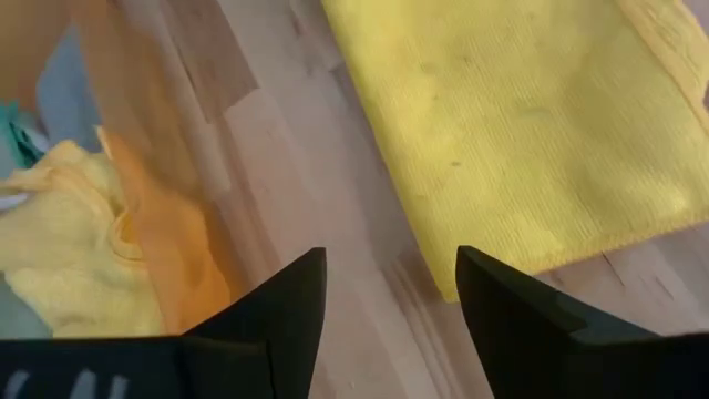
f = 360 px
To get the cloth located at (72,266) centred in the shot as soon as possible, should the camera turn left or right?
left
To move the yellow microfiber towel located at (530,95) toward the frame edge it is already nearest, should the wrist yaw left or right?
left
